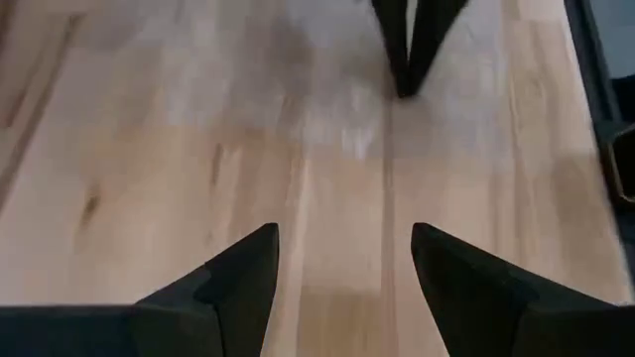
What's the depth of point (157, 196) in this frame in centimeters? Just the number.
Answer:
18.3
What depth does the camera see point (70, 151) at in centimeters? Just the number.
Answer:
19.1
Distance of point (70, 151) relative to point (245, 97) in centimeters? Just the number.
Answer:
10.9
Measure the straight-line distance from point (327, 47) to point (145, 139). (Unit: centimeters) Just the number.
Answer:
13.4
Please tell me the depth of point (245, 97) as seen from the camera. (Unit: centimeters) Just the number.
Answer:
20.7
